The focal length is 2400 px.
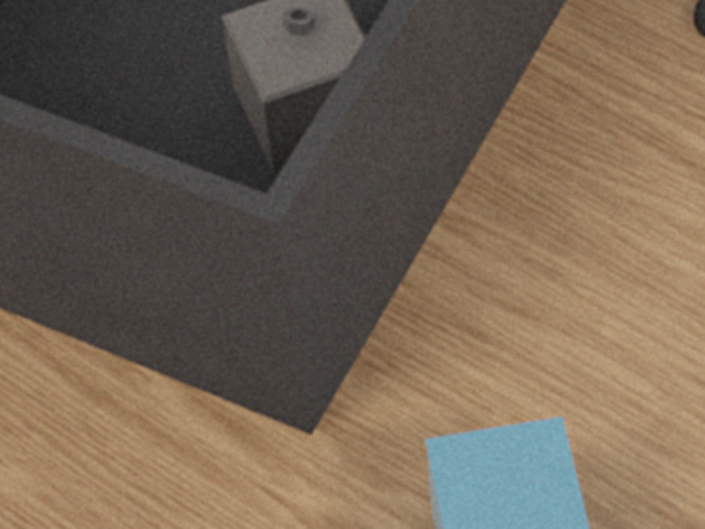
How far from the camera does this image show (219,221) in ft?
2.319

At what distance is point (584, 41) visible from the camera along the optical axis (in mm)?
877

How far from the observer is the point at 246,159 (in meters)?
0.854

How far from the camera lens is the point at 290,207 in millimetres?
697

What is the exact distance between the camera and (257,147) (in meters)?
0.856

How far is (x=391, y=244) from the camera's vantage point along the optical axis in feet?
2.615

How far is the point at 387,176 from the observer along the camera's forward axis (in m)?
0.768
